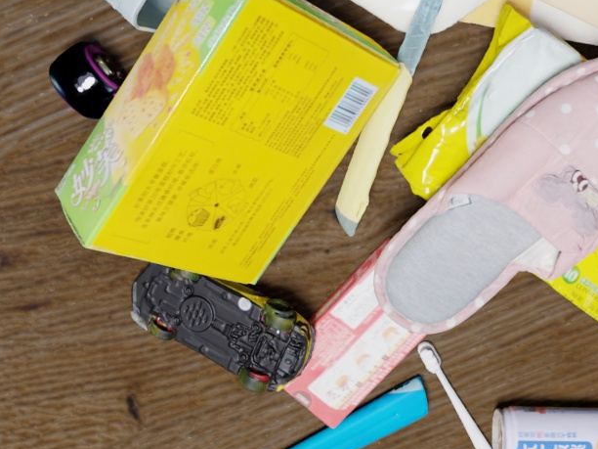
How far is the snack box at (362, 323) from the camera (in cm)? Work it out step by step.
Edges: (388, 241), (330, 426)
Physical span ≈ 16.1 cm
Span in the image = sqrt((388 - 330)^2 + (426 - 241)^2) = 194 px
Focal length ≈ 900 px
Depth = focal length * physical span / span in the image = 900 * 16.1 / 194 = 74.7 cm
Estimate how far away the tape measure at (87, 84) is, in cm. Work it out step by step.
Edges: (59, 55), (110, 103)
Physical span ≈ 5.3 cm
Span in the image = sqrt((110 - 59)^2 + (103 - 55)^2) = 70 px
Depth = focal length * physical span / span in the image = 900 * 5.3 / 70 = 68.1 cm
